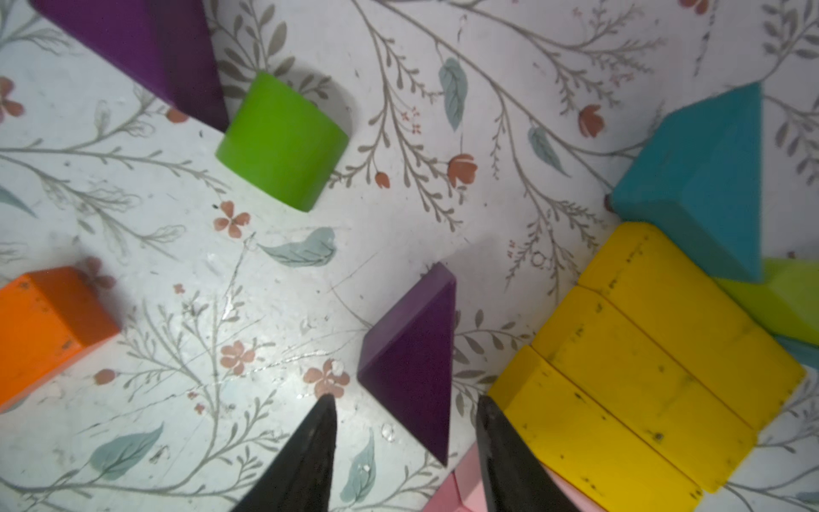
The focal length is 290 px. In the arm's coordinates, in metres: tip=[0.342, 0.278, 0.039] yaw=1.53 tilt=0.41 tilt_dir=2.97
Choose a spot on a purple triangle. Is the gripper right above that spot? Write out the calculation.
Purple triangle: at (405, 365)
Where the gripper would land: (407, 405)
Offset right in the picture ~ -0.001 m
Offset up in the picture ~ 0.014 m
Picture right, in the arm's axes = (cos(yaw), sin(yaw)) = (cos(1.53), sin(1.53)) = (0.041, 0.999)
Picture up, in the arm's axes = (-sin(yaw), cos(yaw)) = (-0.999, 0.041)
Move = offset right * picture right + offset up * picture up = -0.001 * (0.041, 0.999) + 0.014 * (-0.999, 0.041) = (-0.014, 0.000) m
New position = tip + move = (0.342, 0.278) + (-0.014, 0.000) = (0.328, 0.278) m
Distance to move = sqrt((-0.014)**2 + 0.000**2) = 0.014 m
Lined up (within 0.02 m)? 0.014 < 0.02, so yes
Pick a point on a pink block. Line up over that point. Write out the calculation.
Pink block: at (445, 496)
Where the gripper would land: (407, 405)
Offset right in the picture ~ 0.017 m
Offset up in the picture ~ -0.044 m
Picture right, in the arm's axes = (cos(yaw), sin(yaw)) = (cos(1.53), sin(1.53)) = (0.041, 0.999)
Picture up, in the arm's axes = (-sin(yaw), cos(yaw)) = (-0.999, 0.041)
Move = offset right * picture right + offset up * picture up = 0.017 * (0.041, 0.999) + (-0.044) * (-0.999, 0.041) = (0.045, 0.015) m
New position = tip + move = (0.342, 0.278) + (0.045, 0.015) = (0.387, 0.293) m
Distance to move = sqrt(0.045**2 + 0.015**2) = 0.047 m
Lined up already (within 0.02 m)? 0.047 >= 0.02, so no
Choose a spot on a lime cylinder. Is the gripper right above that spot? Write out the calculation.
Lime cylinder: at (283, 144)
Where the gripper would land: (407, 405)
Offset right in the picture ~ -0.040 m
Offset up in the picture ~ 0.081 m
Picture right, in the arm's axes = (cos(yaw), sin(yaw)) = (cos(1.53), sin(1.53)) = (0.041, 0.999)
Picture up, in the arm's axes = (-sin(yaw), cos(yaw)) = (-0.999, 0.041)
Move = offset right * picture right + offset up * picture up = -0.040 * (0.041, 0.999) + 0.081 * (-0.999, 0.041) = (-0.083, -0.037) m
New position = tip + move = (0.342, 0.278) + (-0.083, -0.037) = (0.259, 0.241) m
Distance to move = sqrt((-0.083)**2 + (-0.037)**2) = 0.091 m
Lined up (within 0.02 m)? 0.091 >= 0.02, so no
